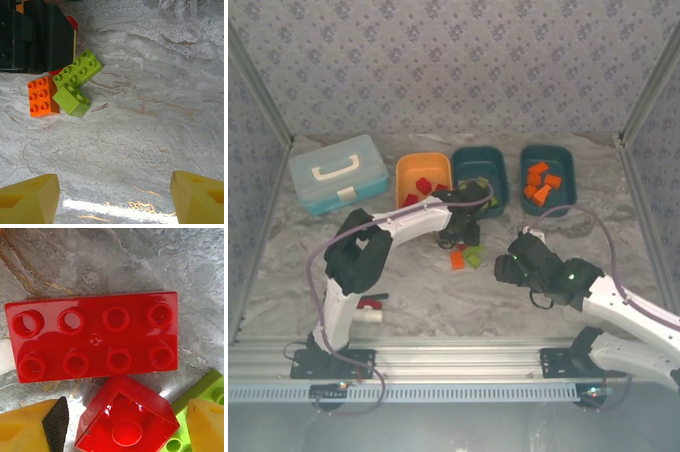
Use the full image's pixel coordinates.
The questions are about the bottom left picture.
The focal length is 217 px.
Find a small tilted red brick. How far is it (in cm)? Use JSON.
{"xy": [128, 420], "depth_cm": 8.8}
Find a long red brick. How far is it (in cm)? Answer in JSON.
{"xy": [92, 335], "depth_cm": 8.0}
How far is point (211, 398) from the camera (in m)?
0.10
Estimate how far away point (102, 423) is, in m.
0.09
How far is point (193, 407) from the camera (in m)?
0.08
